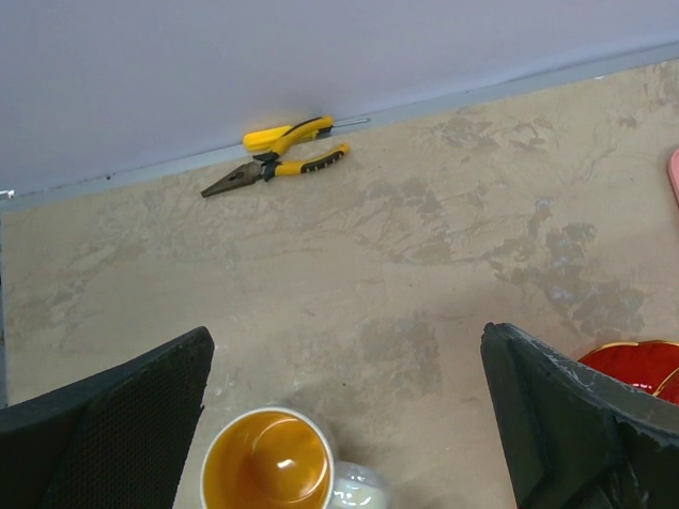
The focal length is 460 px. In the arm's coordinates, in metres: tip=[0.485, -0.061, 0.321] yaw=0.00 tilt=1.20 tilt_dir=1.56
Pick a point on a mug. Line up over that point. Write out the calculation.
Mug: pixel (273, 468)
Where the gripper would land: (356, 401)
Error right in the image ~ -0.072 m
Error up in the image ~ -0.057 m
Image right, in the arm's axes = (cos(yaw), sin(yaw)) = (cos(0.00), sin(0.00)) = (1.000, 0.000)
Image up, in the arm's axes = (-sin(yaw), cos(yaw)) = (0.000, 1.000)
Move = error right * image right + error up * image up = -0.072 * (1.000, 0.000) + (-0.057) * (0.000, 1.000) = (-0.072, -0.057) m
Target = tip + move = (0.485, -0.061) + (-0.072, -0.057) = (0.413, -0.118) m
Distance to move = sqrt((-0.072)**2 + (-0.057)**2) = 0.092 m
Lined up already (within 0.02 m)? 0.092 >= 0.02, so no
